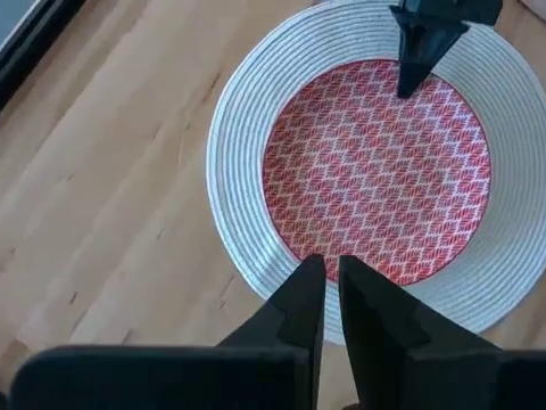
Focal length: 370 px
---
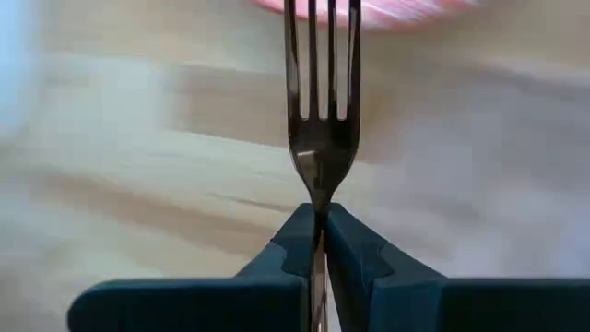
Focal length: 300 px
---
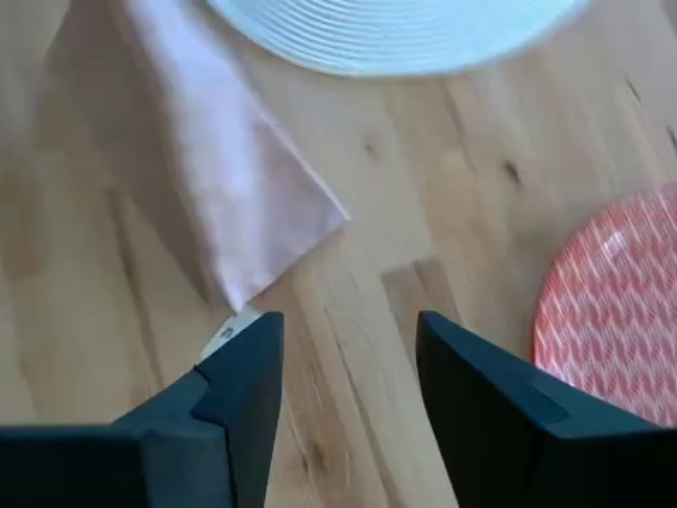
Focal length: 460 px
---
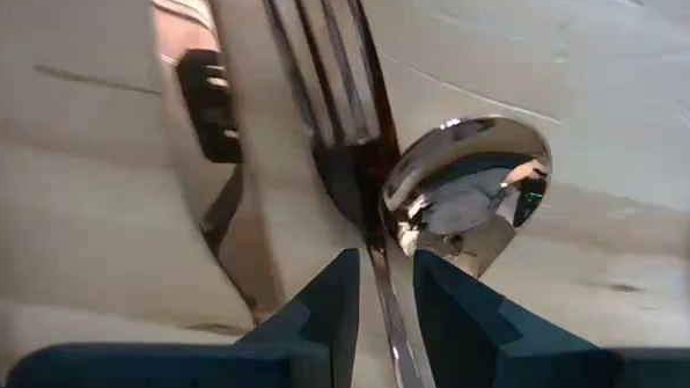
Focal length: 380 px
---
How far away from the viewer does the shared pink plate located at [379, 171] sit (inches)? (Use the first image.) 14.1 inches
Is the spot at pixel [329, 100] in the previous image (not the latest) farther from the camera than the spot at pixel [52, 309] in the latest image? yes
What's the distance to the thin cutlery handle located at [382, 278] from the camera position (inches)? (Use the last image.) 5.0 inches
